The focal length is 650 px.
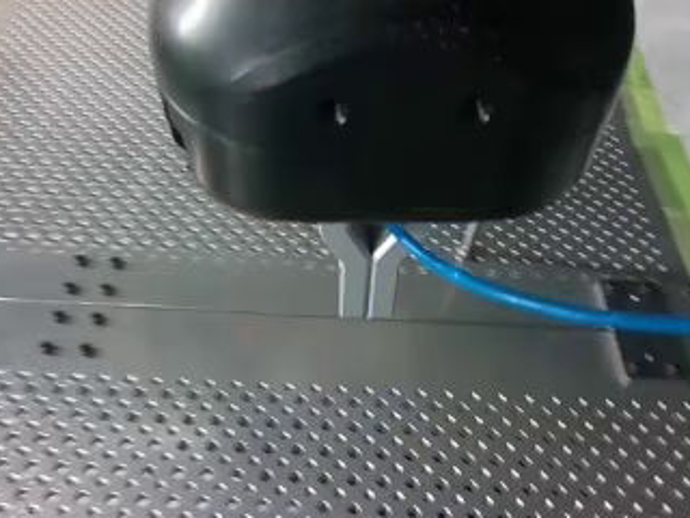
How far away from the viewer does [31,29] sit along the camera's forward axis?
2.627 feet

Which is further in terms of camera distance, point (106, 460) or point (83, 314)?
point (83, 314)

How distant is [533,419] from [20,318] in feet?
1.33

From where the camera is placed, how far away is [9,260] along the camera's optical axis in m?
0.56

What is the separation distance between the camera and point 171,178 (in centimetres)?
63.9

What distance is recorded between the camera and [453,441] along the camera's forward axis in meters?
0.47

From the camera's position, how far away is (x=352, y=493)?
1.441 ft

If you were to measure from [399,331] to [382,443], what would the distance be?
0.10 metres

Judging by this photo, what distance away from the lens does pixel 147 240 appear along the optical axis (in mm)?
582

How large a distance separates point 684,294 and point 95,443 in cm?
49.2

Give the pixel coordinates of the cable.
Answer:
(553,311)

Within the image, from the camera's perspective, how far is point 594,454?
473mm

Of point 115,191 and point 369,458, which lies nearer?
point 369,458

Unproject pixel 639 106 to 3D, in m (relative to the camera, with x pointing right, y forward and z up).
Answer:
(0.328, 0.756, 0.169)

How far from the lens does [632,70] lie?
2.642ft

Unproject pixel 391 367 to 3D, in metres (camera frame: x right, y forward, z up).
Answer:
(0.036, 0.508, -0.085)

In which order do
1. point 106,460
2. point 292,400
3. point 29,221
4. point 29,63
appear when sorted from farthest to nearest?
point 29,63
point 29,221
point 292,400
point 106,460

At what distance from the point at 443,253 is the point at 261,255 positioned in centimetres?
16.2
